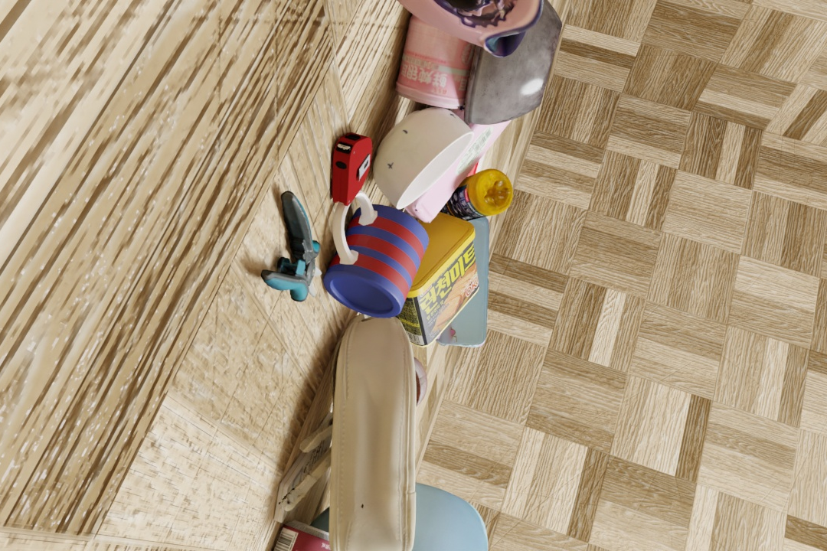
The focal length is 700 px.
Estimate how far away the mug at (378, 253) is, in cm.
62.6
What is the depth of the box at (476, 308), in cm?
98.8
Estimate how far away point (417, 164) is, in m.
0.642
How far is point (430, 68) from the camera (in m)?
0.616
